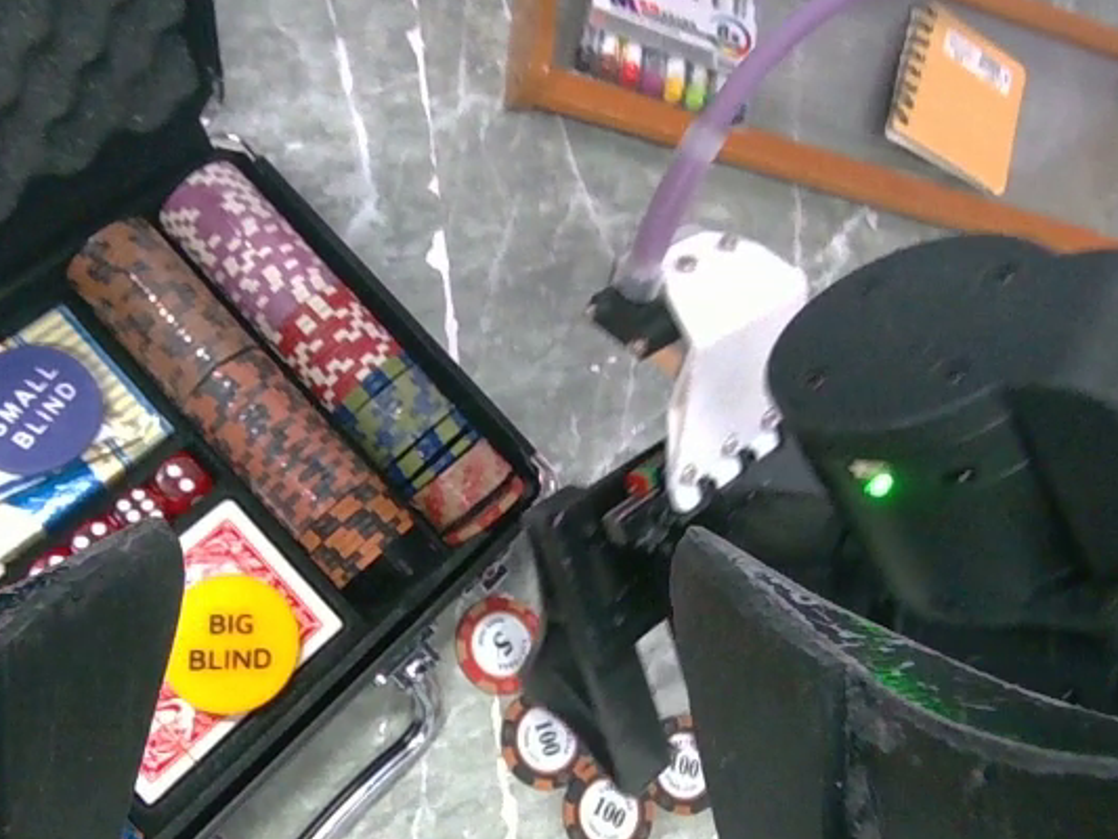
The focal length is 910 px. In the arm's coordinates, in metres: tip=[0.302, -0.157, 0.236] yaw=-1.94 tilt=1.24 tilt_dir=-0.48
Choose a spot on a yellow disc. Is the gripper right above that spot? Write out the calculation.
Yellow disc: at (238, 644)
Where the gripper would land: (281, 653)
Offset right in the picture ~ -0.015 m
Offset up in the picture ~ 0.002 m
Picture right, in the arm's axes = (cos(yaw), sin(yaw)) = (cos(-1.94), sin(-1.94)) = (-0.361, -0.933)
Picture up, in the arm's axes = (-sin(yaw), cos(yaw)) = (0.933, -0.361)
Move = offset right * picture right + offset up * picture up = -0.015 * (-0.361, -0.933) + 0.002 * (0.933, -0.361) = (0.007, 0.013) m
Target = tip + move = (0.302, -0.157) + (0.007, 0.013) = (0.309, -0.144) m
Distance to move = sqrt(0.007**2 + 0.013**2) = 0.015 m
Lined up (within 0.02 m)? 0.015 < 0.02, so yes
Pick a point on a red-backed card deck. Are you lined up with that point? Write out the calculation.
Red-backed card deck: at (225, 544)
Where the gripper would land: (281, 653)
Offset right in the picture ~ -0.023 m
Offset up in the picture ~ 0.039 m
Picture right, in the arm's axes = (cos(yaw), sin(yaw)) = (cos(-1.94), sin(-1.94)) = (-0.361, -0.933)
Picture up, in the arm's axes = (-sin(yaw), cos(yaw)) = (0.933, -0.361)
Move = offset right * picture right + offset up * picture up = -0.023 * (-0.361, -0.933) + 0.039 * (0.933, -0.361) = (0.045, 0.007) m
Target = tip + move = (0.302, -0.157) + (0.045, 0.007) = (0.347, -0.150) m
Distance to move = sqrt(0.045**2 + 0.007**2) = 0.046 m
Lined up (within 0.02 m)? 0.046 >= 0.02, so no
